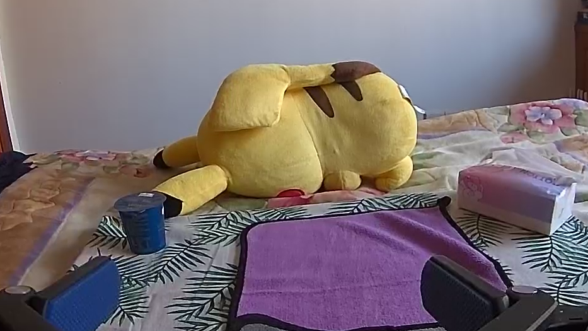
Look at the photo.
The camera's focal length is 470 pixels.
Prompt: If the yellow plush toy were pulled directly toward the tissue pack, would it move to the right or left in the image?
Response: right

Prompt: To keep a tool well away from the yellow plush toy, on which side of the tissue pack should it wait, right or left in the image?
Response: right

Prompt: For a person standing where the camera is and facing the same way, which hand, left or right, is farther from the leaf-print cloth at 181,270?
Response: right

